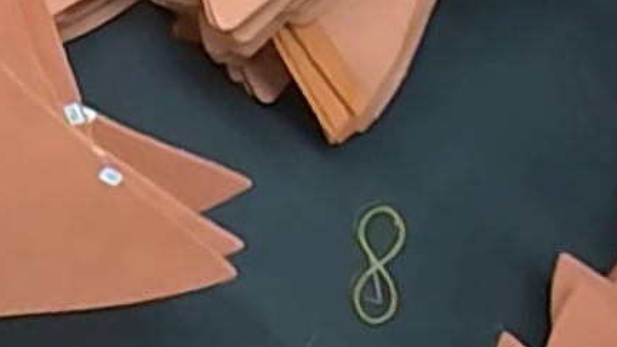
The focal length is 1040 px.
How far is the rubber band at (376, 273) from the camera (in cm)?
55.2
